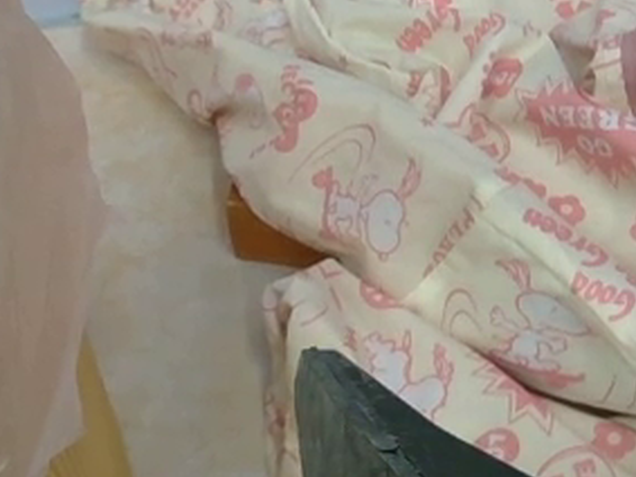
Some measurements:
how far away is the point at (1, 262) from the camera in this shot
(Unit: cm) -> 18.4 cm
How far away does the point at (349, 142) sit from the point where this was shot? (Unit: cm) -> 46.0 cm
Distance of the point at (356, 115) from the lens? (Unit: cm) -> 45.9 cm
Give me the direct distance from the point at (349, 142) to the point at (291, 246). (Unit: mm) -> 83 mm
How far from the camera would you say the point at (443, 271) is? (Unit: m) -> 0.442 m
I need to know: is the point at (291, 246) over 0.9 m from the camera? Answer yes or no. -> no
